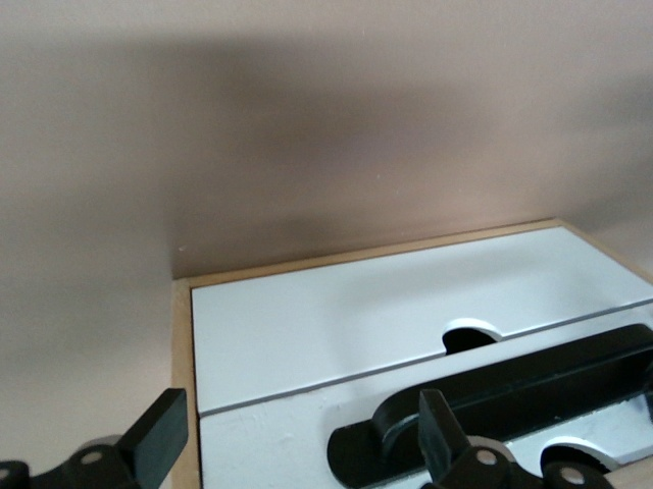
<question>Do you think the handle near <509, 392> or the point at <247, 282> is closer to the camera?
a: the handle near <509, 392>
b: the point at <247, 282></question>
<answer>a</answer>
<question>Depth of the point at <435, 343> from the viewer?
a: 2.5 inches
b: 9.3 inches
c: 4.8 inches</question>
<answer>b</answer>
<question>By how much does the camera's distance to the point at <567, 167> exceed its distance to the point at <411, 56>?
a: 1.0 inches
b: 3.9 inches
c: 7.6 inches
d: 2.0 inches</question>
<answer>b</answer>
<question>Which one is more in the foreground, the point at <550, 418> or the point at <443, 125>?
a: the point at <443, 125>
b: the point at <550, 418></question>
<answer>b</answer>
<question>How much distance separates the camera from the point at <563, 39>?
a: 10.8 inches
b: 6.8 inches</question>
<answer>a</answer>
